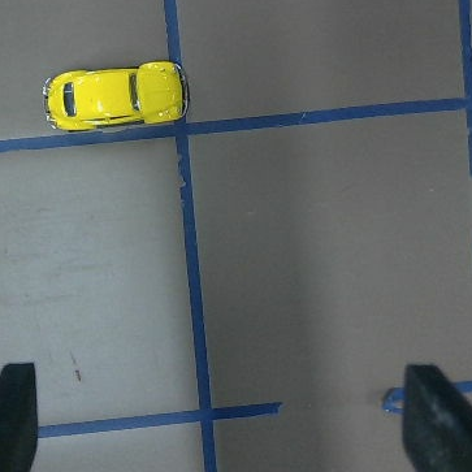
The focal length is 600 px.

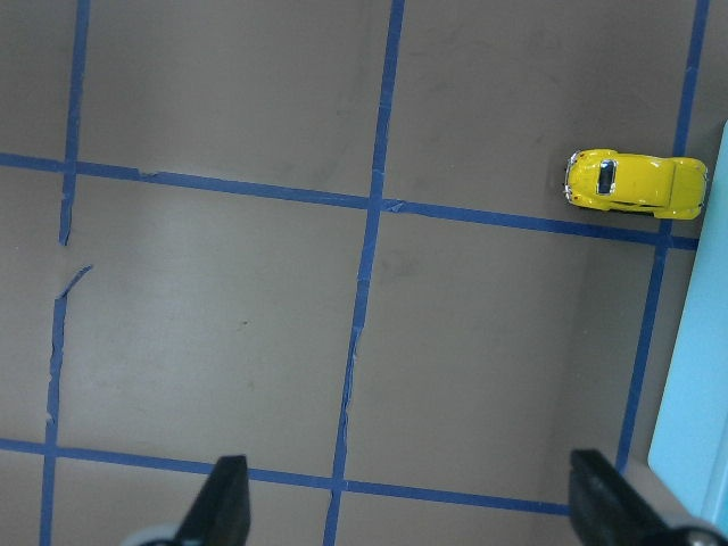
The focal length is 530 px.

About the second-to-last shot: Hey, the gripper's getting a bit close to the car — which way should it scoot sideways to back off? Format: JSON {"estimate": "right"}
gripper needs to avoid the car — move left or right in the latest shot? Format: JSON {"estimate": "left"}
